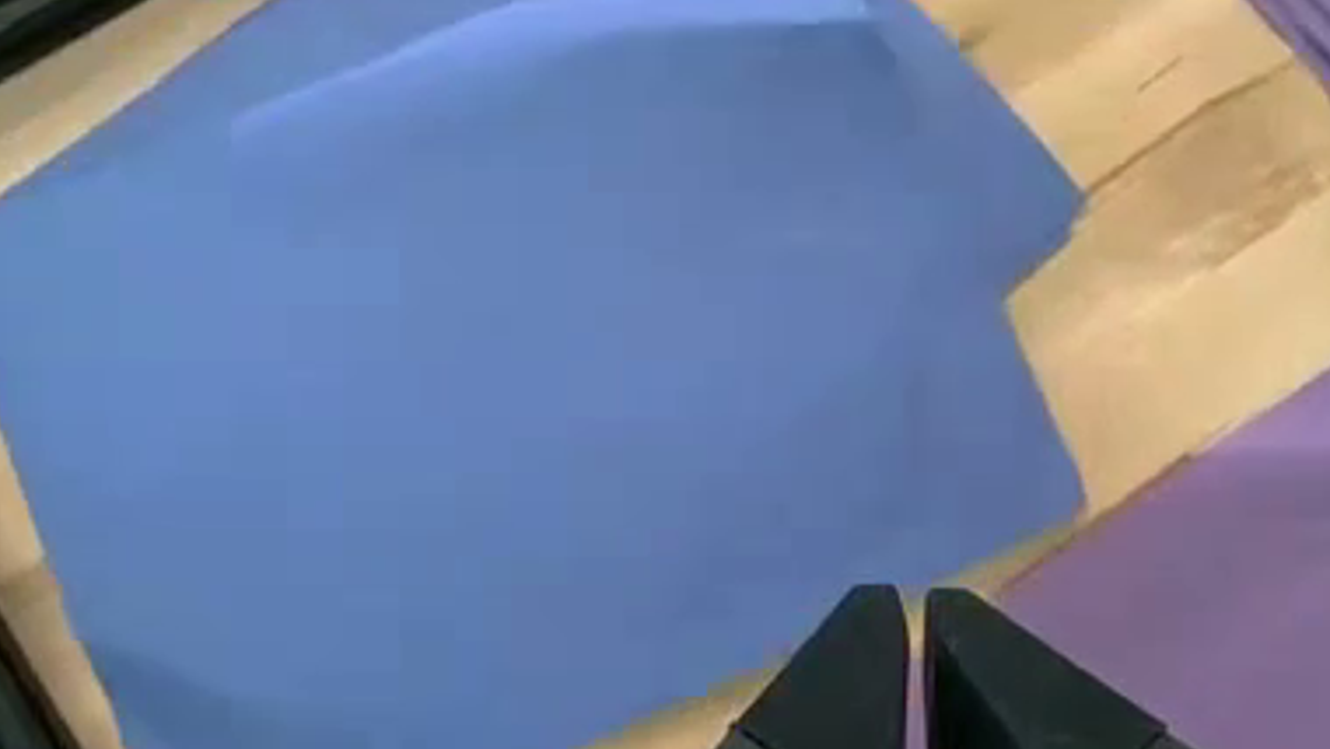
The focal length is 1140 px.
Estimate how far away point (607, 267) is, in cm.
36.8
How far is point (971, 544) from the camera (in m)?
0.365
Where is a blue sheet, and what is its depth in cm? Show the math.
Pixel: (484, 337)
Opposite edges: (39, 528), (981, 82)
Size in pixels = √((981 - 39)² + (528 - 82)²) = 1042 px
Actual size ≈ 33.6 cm
Depth = focal length × actual size / size in pixels = 1140 × 33.6 / 1042 = 36.8 cm
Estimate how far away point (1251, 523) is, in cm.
37.0
